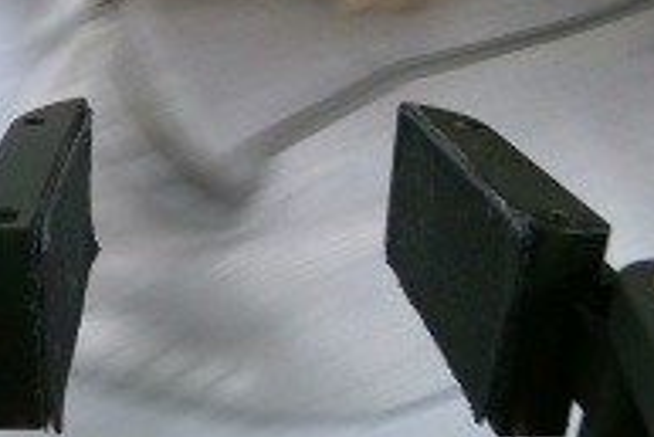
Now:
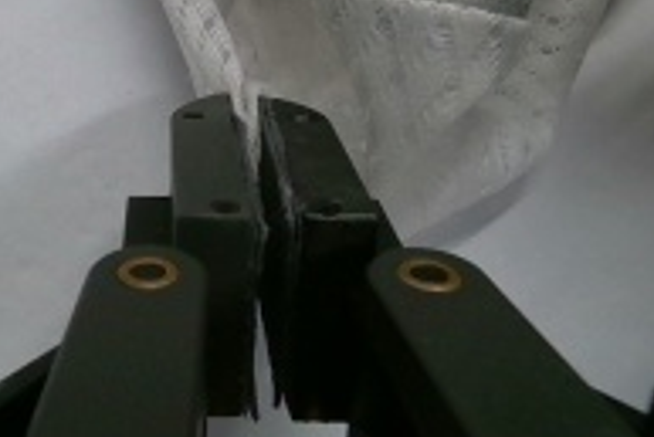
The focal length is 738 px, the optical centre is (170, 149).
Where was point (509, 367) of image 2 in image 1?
on the gripper
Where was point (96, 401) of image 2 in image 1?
on the gripper
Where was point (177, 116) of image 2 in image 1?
on the gripper
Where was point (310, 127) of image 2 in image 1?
on the gripper
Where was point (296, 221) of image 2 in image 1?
on the gripper
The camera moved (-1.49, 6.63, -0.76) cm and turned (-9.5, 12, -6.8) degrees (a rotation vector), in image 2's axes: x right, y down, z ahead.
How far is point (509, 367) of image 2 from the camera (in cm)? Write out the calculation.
Same point in image 1: it moves with the camera, so can't triangulate
Estimated depth ≈ 5.8 cm
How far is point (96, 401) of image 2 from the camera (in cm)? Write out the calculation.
Same point in image 1: it moves with the camera, so can't triangulate
Estimated depth ≈ 5.7 cm
